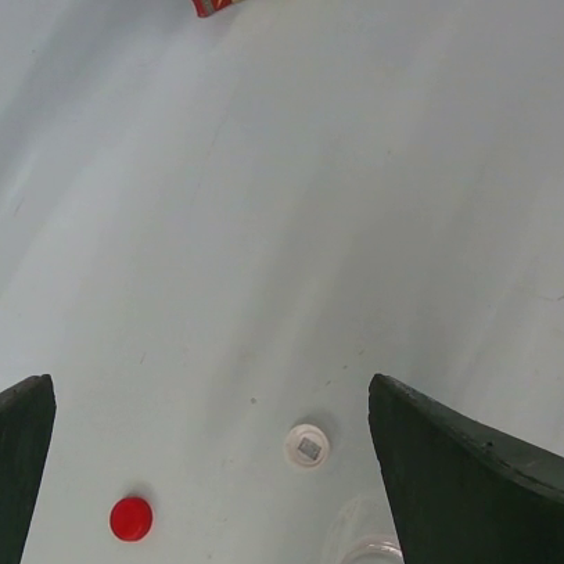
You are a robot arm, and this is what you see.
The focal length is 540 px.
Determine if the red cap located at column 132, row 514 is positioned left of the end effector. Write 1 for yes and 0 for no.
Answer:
1
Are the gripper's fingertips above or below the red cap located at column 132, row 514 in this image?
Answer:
above
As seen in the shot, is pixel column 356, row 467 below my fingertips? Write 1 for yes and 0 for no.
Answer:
1
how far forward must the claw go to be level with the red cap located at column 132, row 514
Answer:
approximately 7 cm
